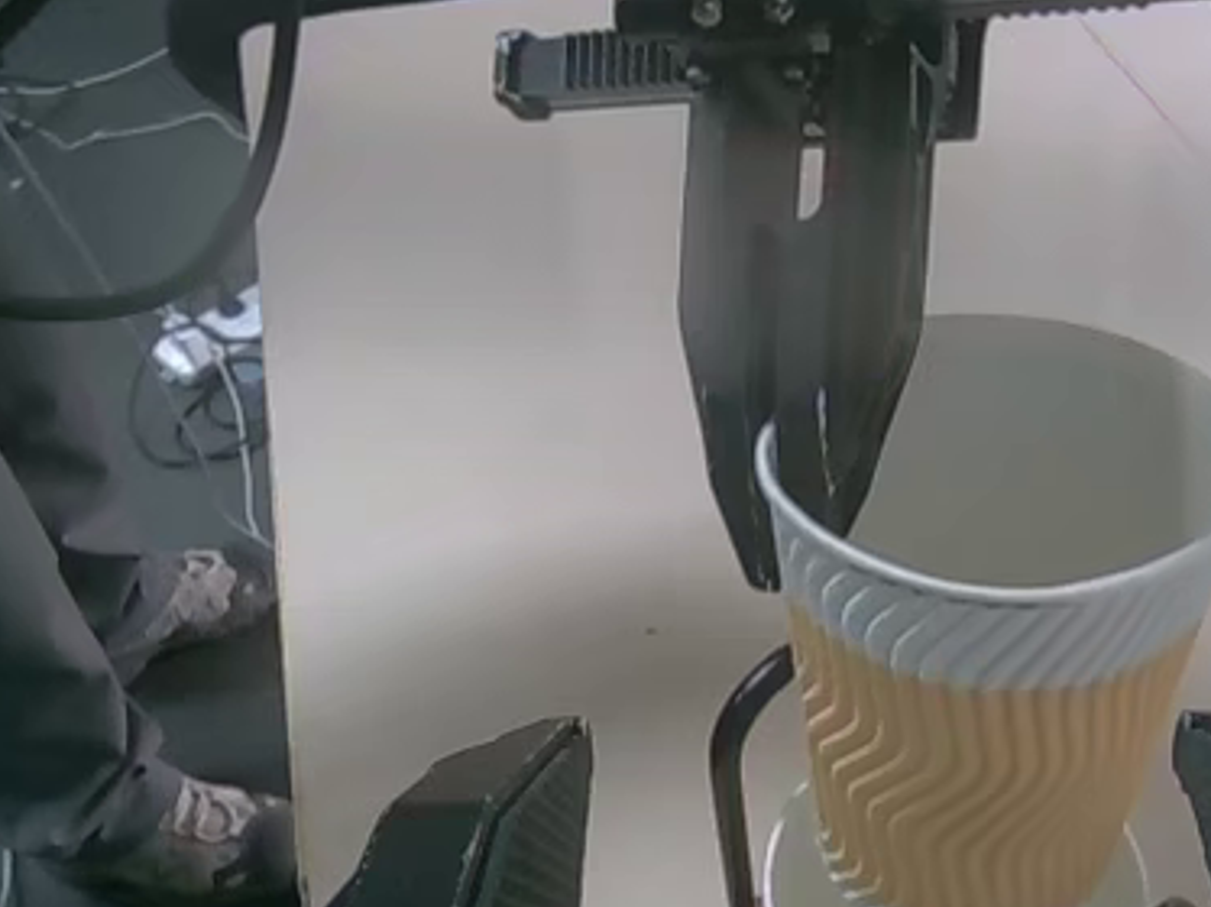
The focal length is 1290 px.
[request] Work out how long the cup seen at (992, 639) is. Roughly is fine.
[reply] 4 inches
[request] Is the breadth of the cup seen at (992, 639) smaller than 2 inches? True or false?
[reply] false
[request] Depth reading at the cup seen at (992, 639)? Roughly is fine.
[reply] 7 inches
